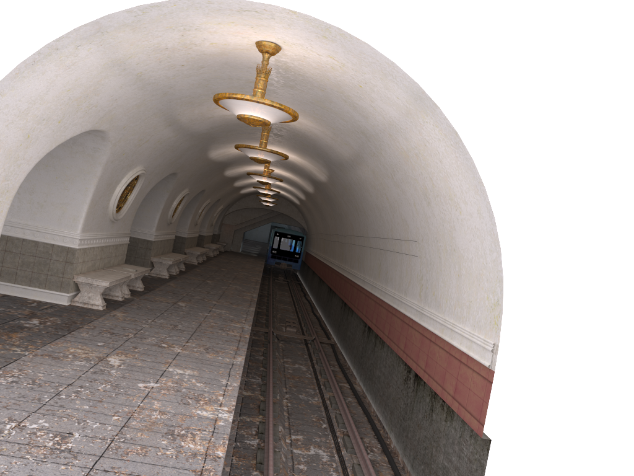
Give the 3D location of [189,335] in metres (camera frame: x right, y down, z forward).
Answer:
(-2.05, 1.56, 8.79)

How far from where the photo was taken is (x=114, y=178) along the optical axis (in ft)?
32.4

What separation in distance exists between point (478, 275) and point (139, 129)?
5.93 m

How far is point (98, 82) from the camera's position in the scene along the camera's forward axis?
642 cm

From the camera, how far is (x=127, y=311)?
32.0 ft

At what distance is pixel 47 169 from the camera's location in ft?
29.7

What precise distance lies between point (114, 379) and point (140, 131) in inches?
180

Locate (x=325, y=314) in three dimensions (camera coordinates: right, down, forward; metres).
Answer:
(0.33, 2.78, 19.99)

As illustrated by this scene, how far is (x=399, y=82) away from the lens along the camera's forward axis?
18.5 feet

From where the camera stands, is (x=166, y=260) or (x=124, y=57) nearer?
(x=124, y=57)

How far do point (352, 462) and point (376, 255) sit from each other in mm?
5271

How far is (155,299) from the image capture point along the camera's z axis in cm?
1156

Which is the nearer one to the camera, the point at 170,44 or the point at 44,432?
the point at 44,432

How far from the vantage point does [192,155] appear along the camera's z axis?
43.8 feet

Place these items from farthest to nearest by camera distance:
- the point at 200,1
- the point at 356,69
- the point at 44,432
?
the point at 356,69 > the point at 200,1 > the point at 44,432

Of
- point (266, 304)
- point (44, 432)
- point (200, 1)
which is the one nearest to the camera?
point (44, 432)

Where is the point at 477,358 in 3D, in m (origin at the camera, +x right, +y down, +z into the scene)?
(1.70, 1.28, 5.83)

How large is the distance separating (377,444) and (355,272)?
258 inches

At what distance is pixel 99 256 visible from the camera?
10.6 metres

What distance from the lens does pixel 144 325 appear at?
888 cm

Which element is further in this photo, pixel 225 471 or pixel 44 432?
pixel 225 471

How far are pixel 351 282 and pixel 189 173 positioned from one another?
5.39 m

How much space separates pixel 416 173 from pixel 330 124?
2390mm
